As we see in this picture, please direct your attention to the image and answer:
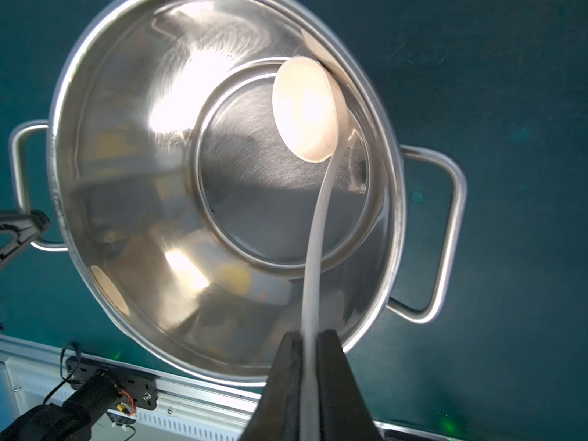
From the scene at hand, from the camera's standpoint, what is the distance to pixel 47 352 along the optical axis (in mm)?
539

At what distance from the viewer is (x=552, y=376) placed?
1.012 ft

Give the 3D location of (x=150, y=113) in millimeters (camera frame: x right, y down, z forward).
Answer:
(-140, -98, 243)

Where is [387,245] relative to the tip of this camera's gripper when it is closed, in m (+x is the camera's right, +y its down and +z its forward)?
(0.053, -0.034, 0.051)

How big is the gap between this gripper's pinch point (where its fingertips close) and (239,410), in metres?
0.452

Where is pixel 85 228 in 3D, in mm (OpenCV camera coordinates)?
(-179, 6, 218)

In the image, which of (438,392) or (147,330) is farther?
(438,392)

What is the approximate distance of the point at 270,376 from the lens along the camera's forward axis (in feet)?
0.239

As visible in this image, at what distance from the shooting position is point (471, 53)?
249 millimetres

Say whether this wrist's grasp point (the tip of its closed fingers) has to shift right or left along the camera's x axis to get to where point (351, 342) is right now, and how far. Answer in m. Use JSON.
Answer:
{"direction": "right", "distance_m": 0.036}

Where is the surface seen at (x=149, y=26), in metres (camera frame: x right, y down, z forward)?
(-0.103, -0.129, 0.175)

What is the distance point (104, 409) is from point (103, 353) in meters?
0.089

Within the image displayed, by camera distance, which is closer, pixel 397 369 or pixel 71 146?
pixel 71 146

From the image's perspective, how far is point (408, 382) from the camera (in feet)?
1.178

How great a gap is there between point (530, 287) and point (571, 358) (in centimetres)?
10.2

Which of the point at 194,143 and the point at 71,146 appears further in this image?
the point at 194,143

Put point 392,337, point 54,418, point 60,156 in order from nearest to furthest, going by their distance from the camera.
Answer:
point 60,156 < point 392,337 < point 54,418

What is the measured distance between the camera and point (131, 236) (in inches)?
9.94

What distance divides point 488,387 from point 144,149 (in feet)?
1.657

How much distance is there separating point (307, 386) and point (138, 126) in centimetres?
25.9

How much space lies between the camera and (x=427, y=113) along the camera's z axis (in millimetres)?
272

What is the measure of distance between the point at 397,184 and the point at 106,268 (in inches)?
9.76

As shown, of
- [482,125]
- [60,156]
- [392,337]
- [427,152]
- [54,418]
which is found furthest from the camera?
[54,418]

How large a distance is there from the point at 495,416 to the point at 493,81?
0.404 meters

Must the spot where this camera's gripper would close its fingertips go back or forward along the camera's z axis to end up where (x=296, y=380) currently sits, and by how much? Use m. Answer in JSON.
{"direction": "back", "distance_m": 0.026}

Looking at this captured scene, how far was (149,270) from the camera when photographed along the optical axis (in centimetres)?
25.5

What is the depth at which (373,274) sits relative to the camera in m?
0.165
